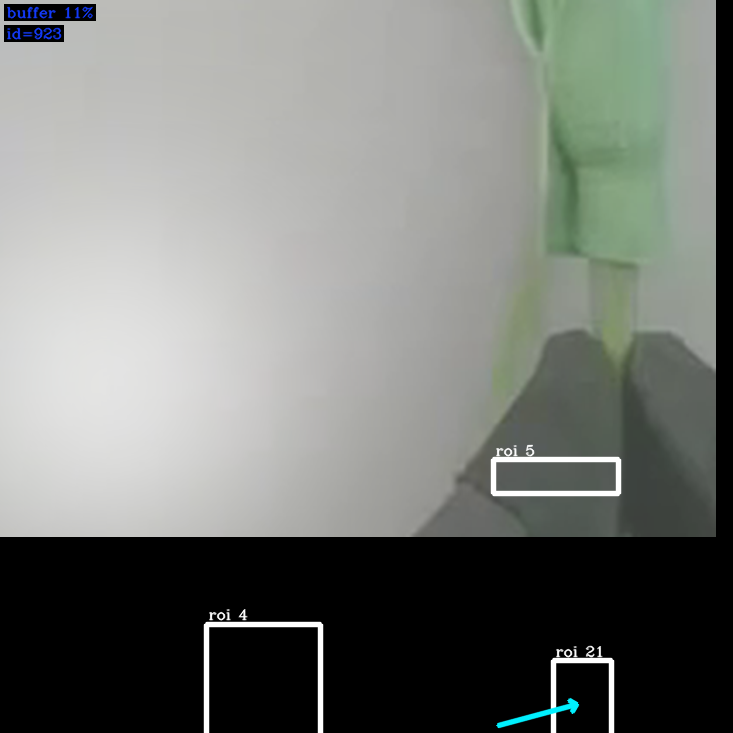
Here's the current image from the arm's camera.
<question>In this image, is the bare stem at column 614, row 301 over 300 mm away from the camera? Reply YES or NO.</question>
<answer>NO</answer>
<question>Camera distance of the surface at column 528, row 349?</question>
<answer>I'd estimate 143 mm.</answer>
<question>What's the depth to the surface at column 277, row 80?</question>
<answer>I'd estimate 146 mm.</answer>
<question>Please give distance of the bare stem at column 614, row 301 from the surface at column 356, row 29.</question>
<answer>They're about 48 mm apart.</answer>
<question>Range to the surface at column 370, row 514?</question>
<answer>The camera is 146 mm from the surface at column 370, row 514.</answer>
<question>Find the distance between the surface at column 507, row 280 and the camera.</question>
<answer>It's roughly 144 mm from the lens.</answer>
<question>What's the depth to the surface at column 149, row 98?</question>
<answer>Around 148 mm.</answer>
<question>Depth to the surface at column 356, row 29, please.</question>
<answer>Looks like 145 mm.</answer>
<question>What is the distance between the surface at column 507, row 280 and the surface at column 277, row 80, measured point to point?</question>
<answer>The distance is about 40 mm.</answer>
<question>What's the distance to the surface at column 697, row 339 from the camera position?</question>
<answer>The depth is 142 mm.</answer>
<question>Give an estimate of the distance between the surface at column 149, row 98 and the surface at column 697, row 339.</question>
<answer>Best guess: 78 mm.</answer>
